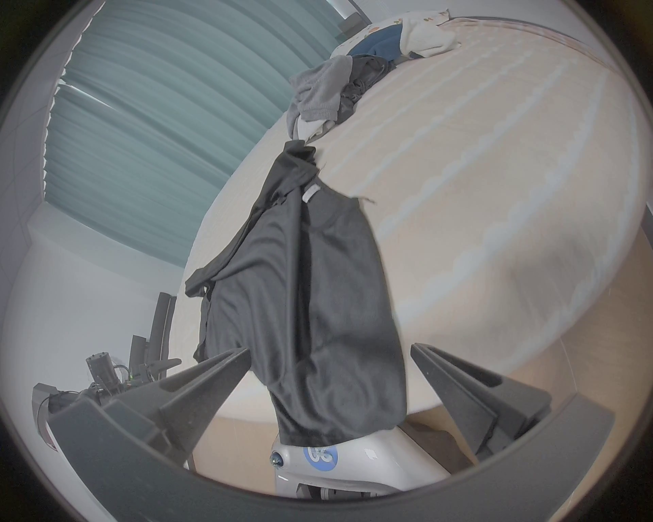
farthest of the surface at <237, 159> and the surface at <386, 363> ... The surface at <237, 159>.
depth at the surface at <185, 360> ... 45 cm.
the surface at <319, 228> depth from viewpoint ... 22 cm.
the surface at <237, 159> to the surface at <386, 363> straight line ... 183 cm.
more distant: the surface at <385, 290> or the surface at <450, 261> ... The surface at <385, 290>.
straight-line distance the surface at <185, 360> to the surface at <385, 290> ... 68 cm.
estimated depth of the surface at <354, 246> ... 17 cm.
